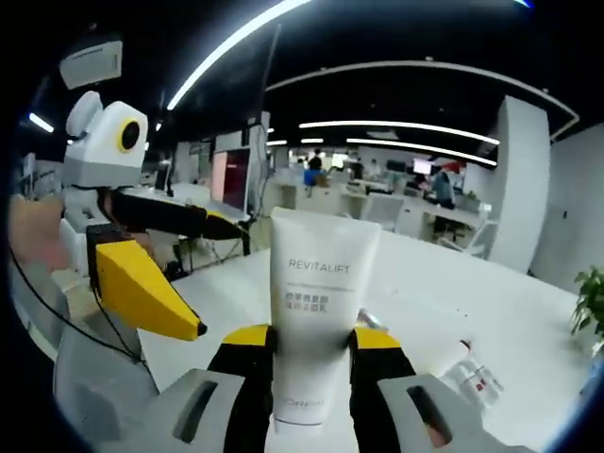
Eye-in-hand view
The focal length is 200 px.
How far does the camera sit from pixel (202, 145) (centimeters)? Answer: Roughly 407 centimeters.
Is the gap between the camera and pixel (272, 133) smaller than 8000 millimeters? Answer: Yes.
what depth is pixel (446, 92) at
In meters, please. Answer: Roughly 2.27 meters.
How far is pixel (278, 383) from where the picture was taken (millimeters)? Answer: Roughly 102 millimeters.
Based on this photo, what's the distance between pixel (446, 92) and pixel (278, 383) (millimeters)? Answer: Estimated: 4220 millimeters.
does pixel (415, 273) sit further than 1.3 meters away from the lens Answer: No.
